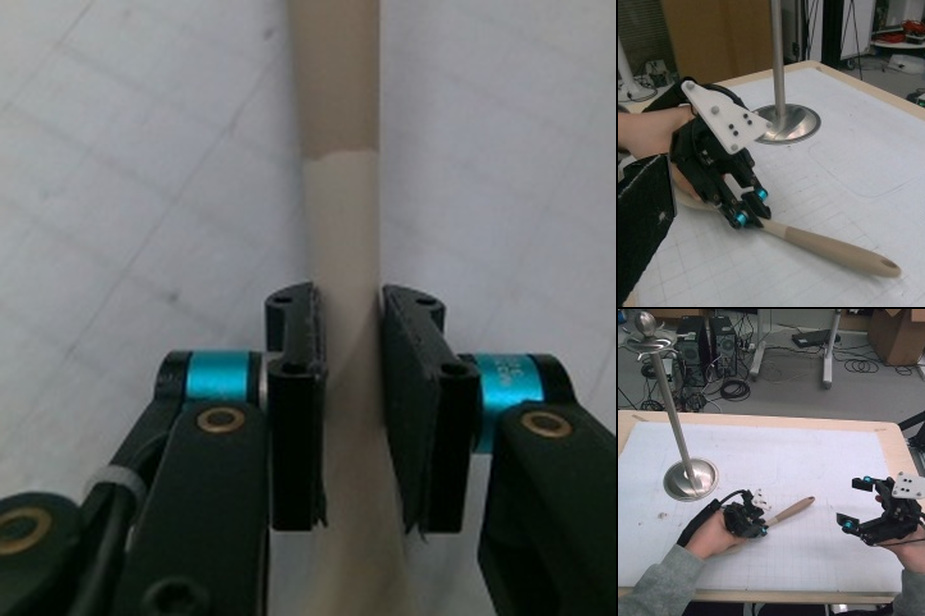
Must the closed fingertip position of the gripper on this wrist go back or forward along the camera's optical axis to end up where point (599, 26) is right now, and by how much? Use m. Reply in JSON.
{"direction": "forward", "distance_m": 0.020}

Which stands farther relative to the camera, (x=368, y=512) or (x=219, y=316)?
(x=219, y=316)

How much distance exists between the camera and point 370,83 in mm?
107

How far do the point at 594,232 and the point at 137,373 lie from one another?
100 millimetres

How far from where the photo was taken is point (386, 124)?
0.126 meters

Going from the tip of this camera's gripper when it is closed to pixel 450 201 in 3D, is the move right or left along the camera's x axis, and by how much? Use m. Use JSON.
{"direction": "right", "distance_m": 0.024}

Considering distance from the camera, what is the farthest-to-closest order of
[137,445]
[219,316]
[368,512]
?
[219,316]
[368,512]
[137,445]

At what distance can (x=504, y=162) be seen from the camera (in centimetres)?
12.4

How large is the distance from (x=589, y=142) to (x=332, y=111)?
2.45 inches

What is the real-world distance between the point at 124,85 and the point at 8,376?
7.0cm

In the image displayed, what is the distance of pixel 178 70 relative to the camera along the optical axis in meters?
0.129

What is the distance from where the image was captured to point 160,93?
0.128 meters

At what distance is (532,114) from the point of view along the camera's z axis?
5.02 inches

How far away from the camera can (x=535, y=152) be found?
125mm

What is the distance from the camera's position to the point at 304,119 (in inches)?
4.21

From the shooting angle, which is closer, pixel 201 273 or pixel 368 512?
pixel 368 512

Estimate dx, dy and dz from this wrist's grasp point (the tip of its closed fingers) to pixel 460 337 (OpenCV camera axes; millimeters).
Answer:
(24, -1, 0)

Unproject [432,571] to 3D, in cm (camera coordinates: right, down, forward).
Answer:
(2.0, 4.3, 9.1)

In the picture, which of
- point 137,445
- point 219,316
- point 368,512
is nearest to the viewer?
point 137,445

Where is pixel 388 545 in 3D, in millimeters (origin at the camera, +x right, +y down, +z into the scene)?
(13, 39, 91)

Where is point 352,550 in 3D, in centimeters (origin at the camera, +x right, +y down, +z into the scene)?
(0.7, 4.0, 9.1)

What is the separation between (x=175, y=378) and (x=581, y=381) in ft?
0.264

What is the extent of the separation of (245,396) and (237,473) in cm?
2.0

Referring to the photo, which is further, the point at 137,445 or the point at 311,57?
the point at 311,57

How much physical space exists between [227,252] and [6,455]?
0.194ft

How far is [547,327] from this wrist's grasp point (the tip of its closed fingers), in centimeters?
4.2

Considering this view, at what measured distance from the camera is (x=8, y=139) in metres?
0.124
